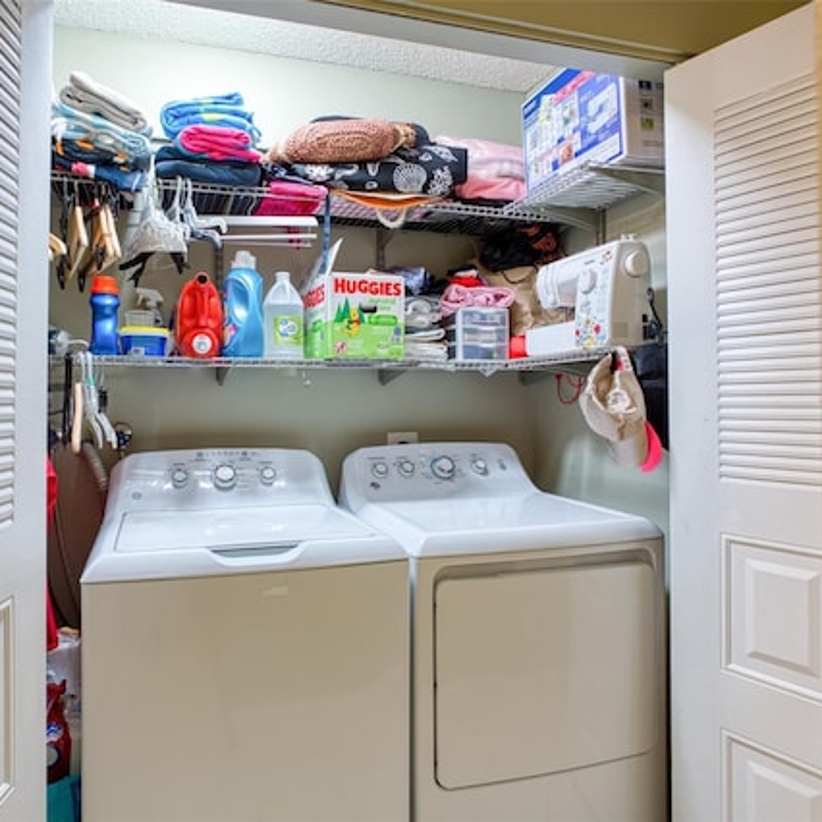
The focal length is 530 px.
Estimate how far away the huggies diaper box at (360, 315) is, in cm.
171.6
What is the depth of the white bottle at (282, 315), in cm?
179.8
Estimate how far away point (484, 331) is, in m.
1.95
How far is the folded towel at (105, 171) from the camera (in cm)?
156.2
